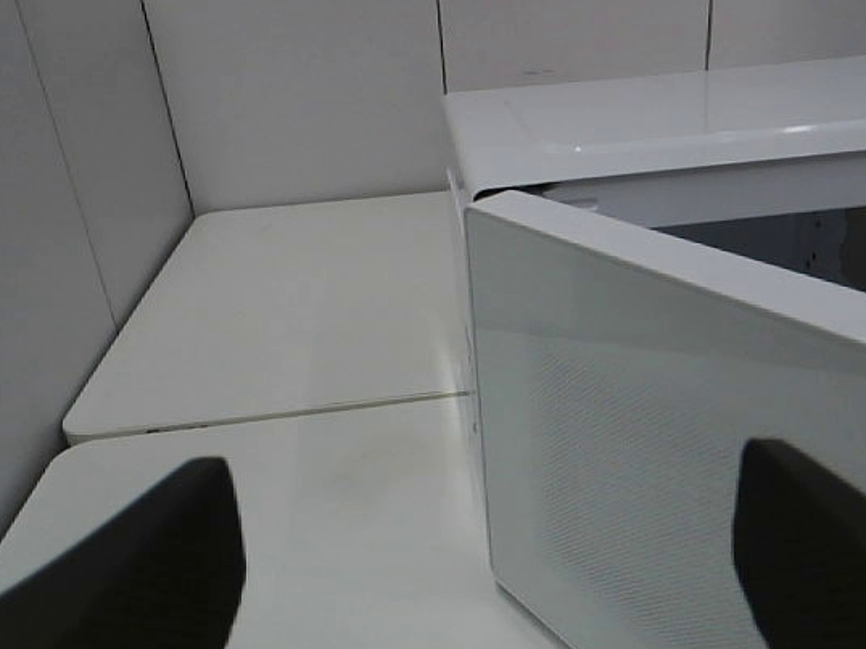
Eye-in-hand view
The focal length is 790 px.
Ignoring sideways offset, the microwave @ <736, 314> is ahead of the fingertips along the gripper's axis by 15.9 cm.
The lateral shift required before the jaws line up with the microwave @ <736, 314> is 8.9 cm to the right.
